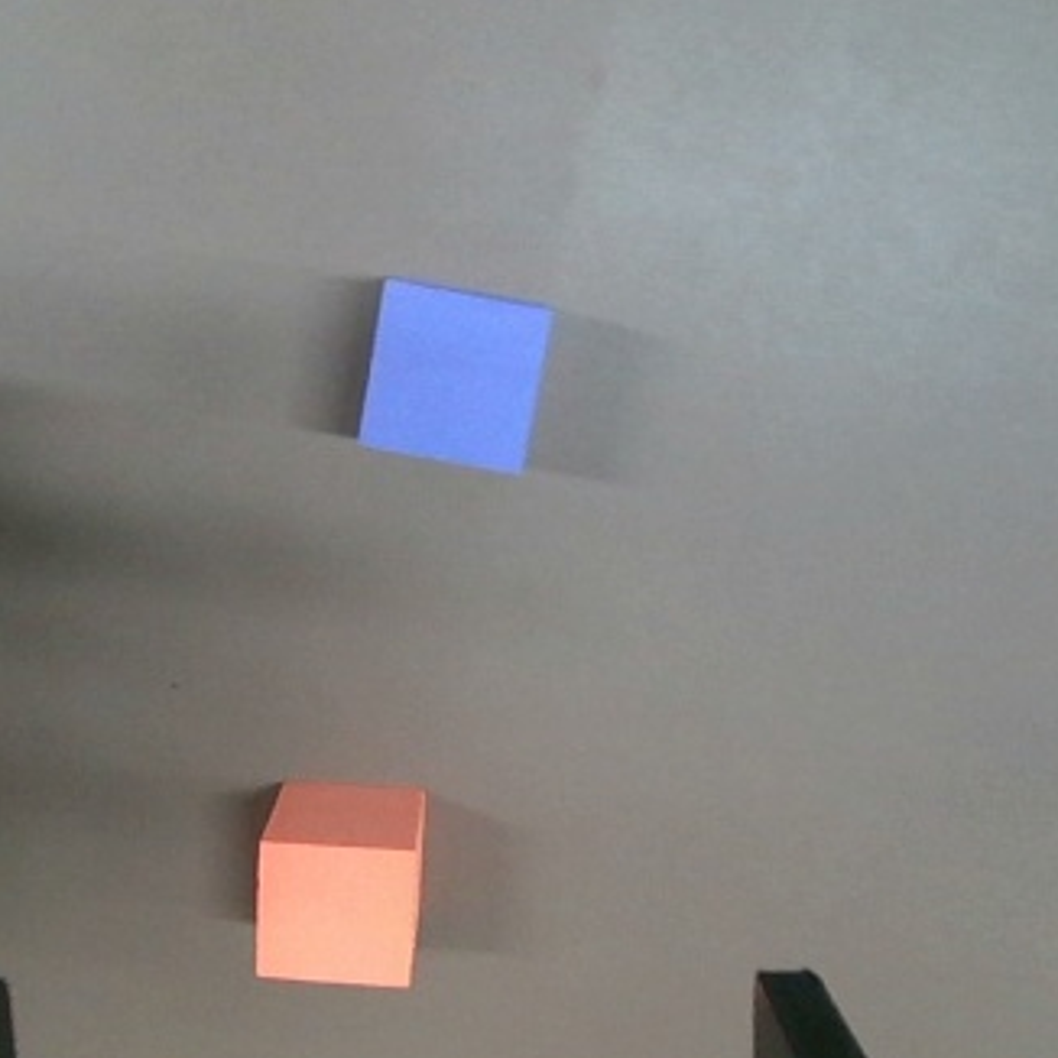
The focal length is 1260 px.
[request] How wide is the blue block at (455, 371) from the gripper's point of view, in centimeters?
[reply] 5.7
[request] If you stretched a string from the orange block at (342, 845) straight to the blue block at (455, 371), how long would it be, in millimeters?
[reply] 192
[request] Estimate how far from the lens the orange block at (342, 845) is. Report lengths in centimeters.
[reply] 49.5
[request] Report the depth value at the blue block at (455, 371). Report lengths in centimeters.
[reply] 44.4
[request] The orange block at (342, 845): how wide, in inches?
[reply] 2.5
